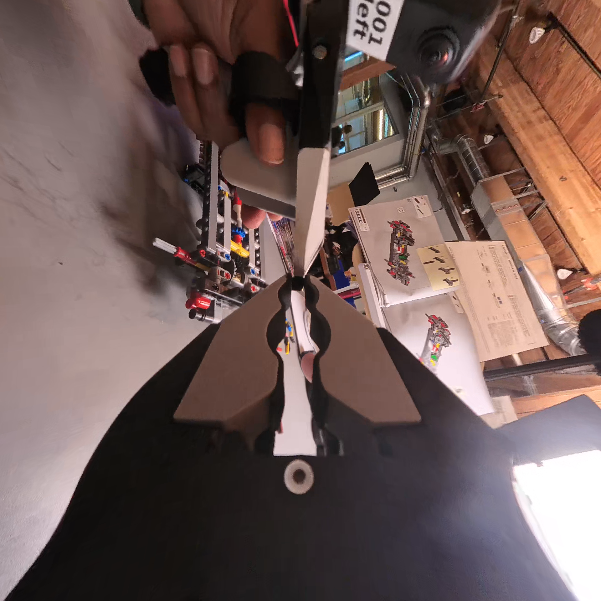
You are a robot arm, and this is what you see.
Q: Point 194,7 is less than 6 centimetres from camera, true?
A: No.
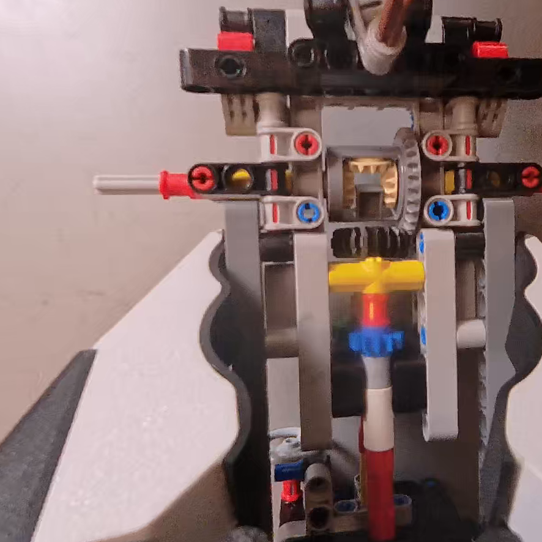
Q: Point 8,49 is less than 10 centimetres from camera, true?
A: No.
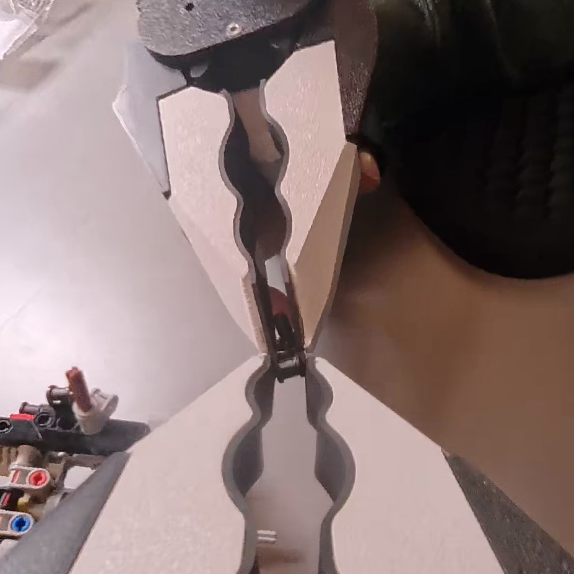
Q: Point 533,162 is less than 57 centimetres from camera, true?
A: Yes.
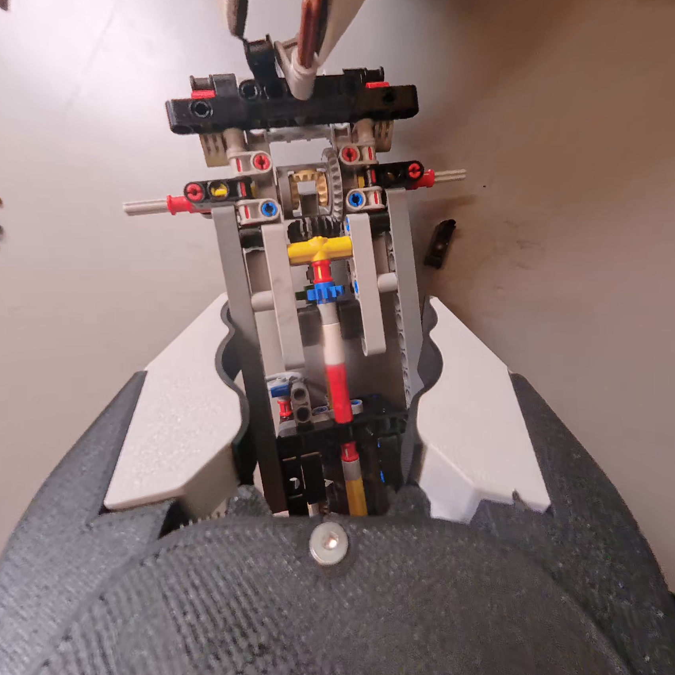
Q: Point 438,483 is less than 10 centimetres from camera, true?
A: Yes.
